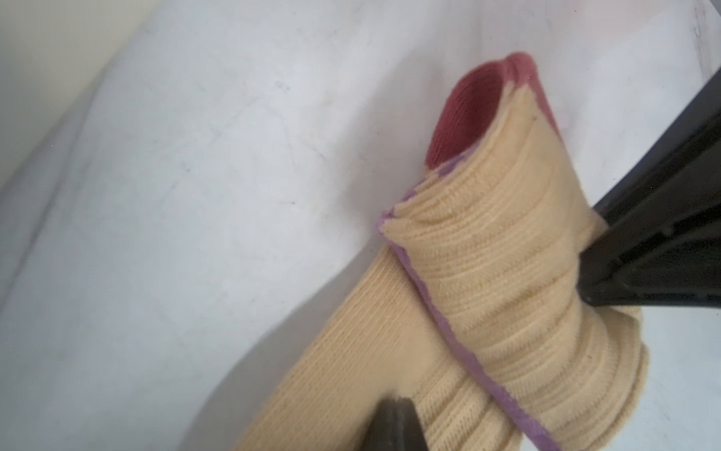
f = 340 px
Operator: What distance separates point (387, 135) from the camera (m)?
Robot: About 0.124 metres
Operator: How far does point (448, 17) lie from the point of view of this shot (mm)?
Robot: About 154 millimetres
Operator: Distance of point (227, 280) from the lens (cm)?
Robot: About 9.5 centimetres
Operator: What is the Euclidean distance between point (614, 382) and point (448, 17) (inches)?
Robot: About 5.9 inches
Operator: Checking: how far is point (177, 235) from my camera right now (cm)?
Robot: About 9.4 centimetres
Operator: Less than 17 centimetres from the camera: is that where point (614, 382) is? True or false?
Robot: True
